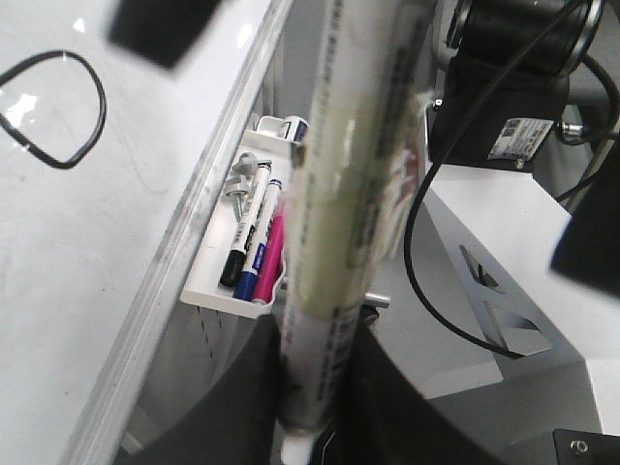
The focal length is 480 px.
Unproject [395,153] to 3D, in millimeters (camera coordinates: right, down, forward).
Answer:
(13, -9, 70)

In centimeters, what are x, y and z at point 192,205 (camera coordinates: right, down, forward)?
(-6.7, -0.4, 26.8)

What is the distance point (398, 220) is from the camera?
0.13 metres

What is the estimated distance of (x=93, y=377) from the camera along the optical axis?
201mm

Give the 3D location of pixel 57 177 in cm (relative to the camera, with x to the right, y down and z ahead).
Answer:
(-11.2, -1.6, 21.2)

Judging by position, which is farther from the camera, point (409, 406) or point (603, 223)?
point (603, 223)

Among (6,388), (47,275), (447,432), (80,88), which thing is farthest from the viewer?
(80,88)

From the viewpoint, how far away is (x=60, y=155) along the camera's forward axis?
0.22m

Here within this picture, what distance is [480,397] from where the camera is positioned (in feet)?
1.85

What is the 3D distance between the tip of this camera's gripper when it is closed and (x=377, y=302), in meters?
1.06

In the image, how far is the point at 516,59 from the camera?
35.1 centimetres

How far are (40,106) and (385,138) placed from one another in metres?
0.20

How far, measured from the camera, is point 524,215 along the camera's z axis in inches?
17.41

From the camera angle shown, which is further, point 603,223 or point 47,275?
point 603,223

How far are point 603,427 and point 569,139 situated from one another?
0.825 feet

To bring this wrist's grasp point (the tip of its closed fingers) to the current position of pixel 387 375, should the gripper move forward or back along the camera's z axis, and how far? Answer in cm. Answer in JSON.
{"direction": "back", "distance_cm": 3.2}

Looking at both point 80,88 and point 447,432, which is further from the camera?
point 80,88

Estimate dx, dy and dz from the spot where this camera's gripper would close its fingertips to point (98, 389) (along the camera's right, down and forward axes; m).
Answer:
(-0.088, 0.040, 0.084)

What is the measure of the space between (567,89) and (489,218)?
12.3cm

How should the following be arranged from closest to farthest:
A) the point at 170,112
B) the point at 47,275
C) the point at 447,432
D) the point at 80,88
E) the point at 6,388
the point at 447,432
the point at 6,388
the point at 47,275
the point at 80,88
the point at 170,112

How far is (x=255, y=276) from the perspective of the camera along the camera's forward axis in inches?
16.61

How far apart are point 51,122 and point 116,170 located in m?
0.04

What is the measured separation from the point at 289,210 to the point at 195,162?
21.4 cm

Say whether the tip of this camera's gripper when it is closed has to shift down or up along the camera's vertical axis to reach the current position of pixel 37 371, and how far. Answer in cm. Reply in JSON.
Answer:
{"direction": "down", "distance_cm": 2.7}

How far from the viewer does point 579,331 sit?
42.8cm

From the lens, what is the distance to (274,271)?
1.417 feet

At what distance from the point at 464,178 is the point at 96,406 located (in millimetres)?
357
